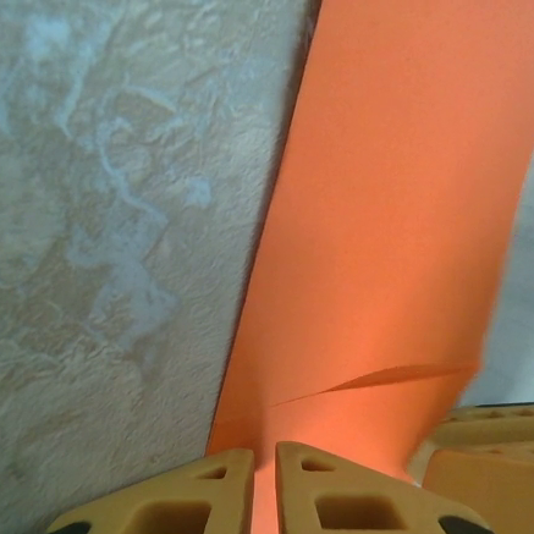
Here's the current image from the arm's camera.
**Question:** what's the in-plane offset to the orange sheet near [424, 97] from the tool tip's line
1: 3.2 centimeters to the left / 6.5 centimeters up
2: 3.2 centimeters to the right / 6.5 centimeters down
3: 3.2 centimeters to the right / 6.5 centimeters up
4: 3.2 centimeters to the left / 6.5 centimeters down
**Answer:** 3

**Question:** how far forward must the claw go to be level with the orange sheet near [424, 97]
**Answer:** 3.0 centimeters

